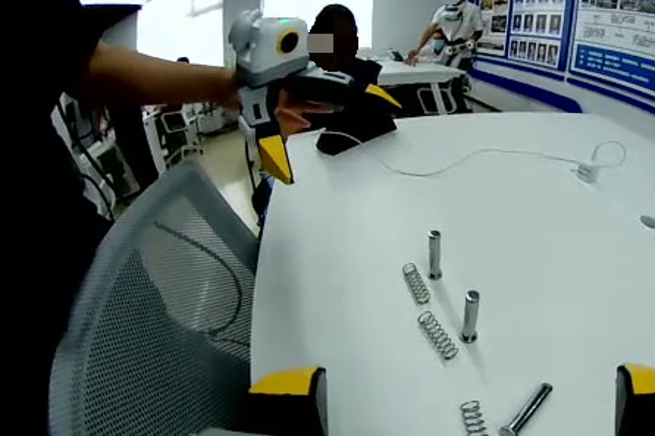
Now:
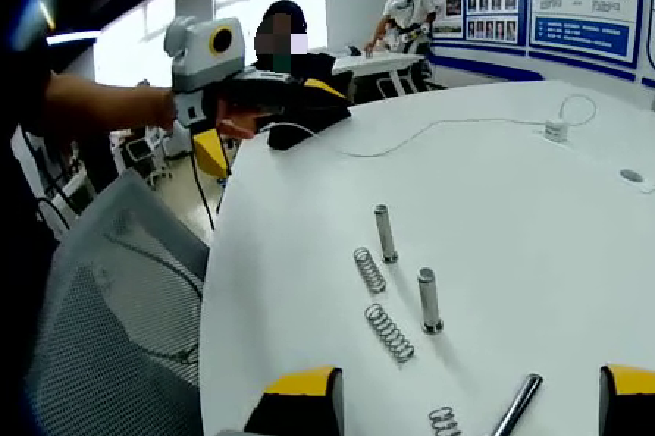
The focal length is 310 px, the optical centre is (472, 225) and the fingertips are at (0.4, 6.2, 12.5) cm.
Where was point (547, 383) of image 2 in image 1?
[555, 392]
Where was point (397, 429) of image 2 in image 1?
[432, 415]
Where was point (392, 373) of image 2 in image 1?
[437, 369]
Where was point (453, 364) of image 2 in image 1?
[481, 368]
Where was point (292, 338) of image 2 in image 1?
[337, 336]
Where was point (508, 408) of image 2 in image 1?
[523, 407]
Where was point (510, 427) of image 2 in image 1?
[523, 422]
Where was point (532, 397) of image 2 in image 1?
[542, 401]
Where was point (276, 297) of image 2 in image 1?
[327, 297]
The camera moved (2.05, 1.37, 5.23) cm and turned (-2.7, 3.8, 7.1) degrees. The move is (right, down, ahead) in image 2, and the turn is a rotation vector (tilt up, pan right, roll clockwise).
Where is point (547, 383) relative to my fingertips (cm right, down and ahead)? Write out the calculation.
Same point in image 1: (555, 392)
Lens distortion: too large to triangulate
Depth by eye ≈ 18.9 cm
Right of the camera ≈ 5.1 cm
Down from the camera ≈ 10.9 cm
Offset = (right, down, depth) − fingertips = (5.1, 10.9, 18.9) − (0.4, 6.2, 12.5) = (4.7, 4.7, 6.4) cm
Would the fingertips close on that exact spot? no
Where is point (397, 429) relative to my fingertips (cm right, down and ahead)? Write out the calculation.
Same point in image 1: (432, 415)
Lens distortion: too large to triangulate
Depth by eye ≈ 16.1 cm
Right of the camera ≈ -4.8 cm
Down from the camera ≈ 12.9 cm
Offset = (right, down, depth) − fingertips = (-4.8, 12.9, 16.1) − (0.4, 6.2, 12.5) = (-5.2, 6.7, 3.6) cm
Would the fingertips close on that exact spot? no
